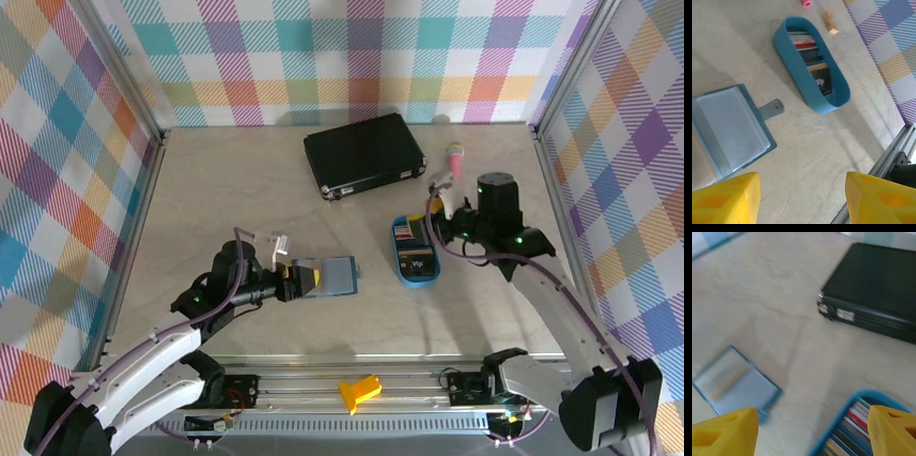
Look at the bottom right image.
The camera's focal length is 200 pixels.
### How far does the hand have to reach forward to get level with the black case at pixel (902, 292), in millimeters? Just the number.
296

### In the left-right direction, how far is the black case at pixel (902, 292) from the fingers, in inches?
right 6.6

